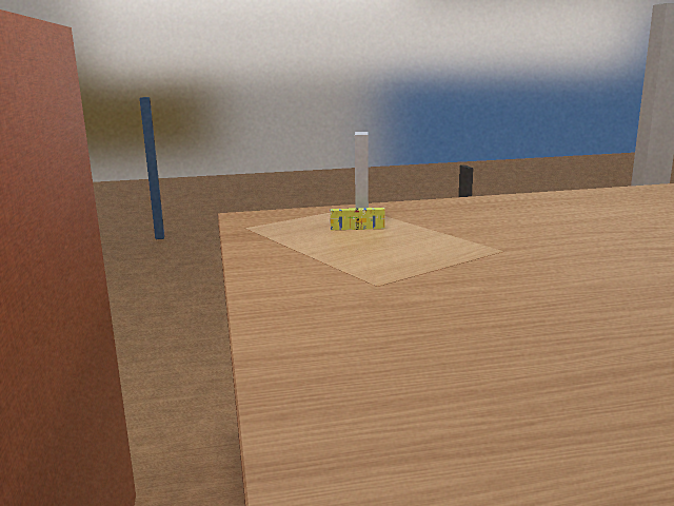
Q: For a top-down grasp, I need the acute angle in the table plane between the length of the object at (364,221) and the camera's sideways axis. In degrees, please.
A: 2 deg
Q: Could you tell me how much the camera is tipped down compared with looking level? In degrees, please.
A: 17 deg
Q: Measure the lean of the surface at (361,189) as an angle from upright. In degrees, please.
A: 0 deg
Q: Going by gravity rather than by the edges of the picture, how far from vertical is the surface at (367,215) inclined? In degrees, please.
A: 2 deg
